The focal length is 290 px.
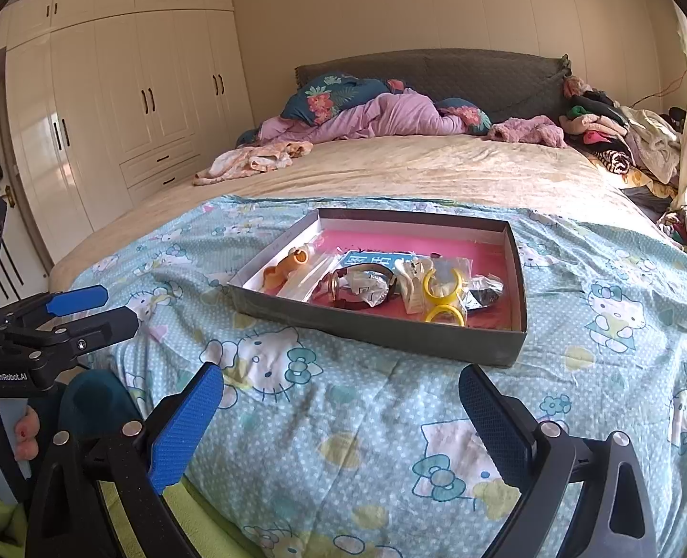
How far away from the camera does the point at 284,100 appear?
2.420m

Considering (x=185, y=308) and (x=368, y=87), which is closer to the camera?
(x=185, y=308)

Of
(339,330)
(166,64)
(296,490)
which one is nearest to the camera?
(296,490)

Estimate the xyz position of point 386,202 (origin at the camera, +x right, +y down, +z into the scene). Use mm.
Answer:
(84, -148, 552)

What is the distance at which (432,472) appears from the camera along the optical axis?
15.9cm

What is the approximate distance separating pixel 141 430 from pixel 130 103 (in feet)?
8.249

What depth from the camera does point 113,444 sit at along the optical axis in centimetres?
5.4

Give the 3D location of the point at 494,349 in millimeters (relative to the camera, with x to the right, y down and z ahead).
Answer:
(124, 57, 212)

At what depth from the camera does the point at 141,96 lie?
1.535 m

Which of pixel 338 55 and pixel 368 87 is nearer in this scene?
pixel 368 87

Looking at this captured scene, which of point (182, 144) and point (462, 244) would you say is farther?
point (182, 144)

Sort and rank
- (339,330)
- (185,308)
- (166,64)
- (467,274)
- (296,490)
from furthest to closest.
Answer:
(166,64) → (185,308) → (339,330) → (467,274) → (296,490)

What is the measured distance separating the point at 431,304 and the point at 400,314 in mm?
41

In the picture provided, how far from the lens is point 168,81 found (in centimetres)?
169.1

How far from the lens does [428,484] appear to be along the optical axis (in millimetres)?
152

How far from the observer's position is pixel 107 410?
0.208 m

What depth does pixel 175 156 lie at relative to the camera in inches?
79.30

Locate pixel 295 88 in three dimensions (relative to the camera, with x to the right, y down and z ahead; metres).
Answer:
(-0.447, -1.785, 2.296)

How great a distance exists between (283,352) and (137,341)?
0.714ft

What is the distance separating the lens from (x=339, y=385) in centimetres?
23.2

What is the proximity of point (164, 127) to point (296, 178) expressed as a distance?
1889mm

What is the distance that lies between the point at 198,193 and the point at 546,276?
107.3cm

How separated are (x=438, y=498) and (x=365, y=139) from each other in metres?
1.579
